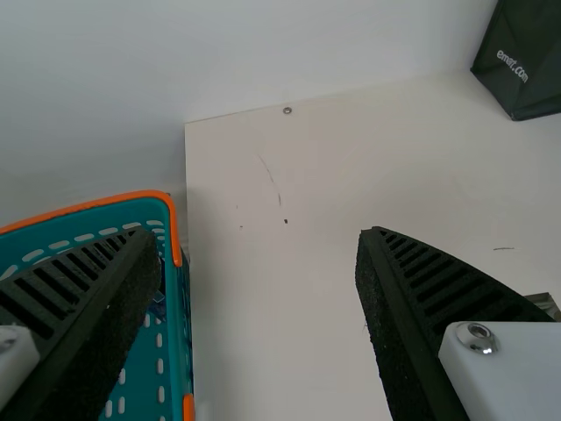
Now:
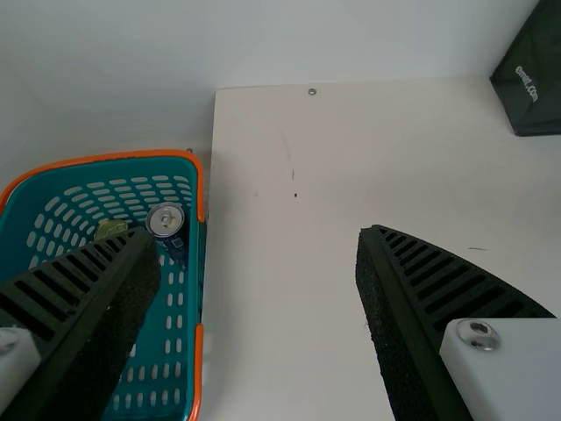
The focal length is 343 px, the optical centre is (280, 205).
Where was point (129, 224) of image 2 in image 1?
hidden
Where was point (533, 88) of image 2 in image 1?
[520, 68]
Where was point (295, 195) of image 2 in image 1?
[286, 221]
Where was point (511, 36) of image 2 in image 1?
[484, 22]
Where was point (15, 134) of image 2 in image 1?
out of view
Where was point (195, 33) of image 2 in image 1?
[151, 65]
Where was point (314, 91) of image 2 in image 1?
[289, 110]
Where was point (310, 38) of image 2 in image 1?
[276, 53]
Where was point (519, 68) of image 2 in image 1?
[500, 53]
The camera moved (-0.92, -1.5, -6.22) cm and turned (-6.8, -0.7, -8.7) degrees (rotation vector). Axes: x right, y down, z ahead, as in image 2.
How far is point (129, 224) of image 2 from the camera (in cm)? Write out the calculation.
Match in image 1: hidden, so can't triangulate
Depth by eye ≈ 62.1 cm
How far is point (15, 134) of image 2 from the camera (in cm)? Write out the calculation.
Match in image 1: out of view, so can't triangulate
Depth by eye ≈ 55.8 cm
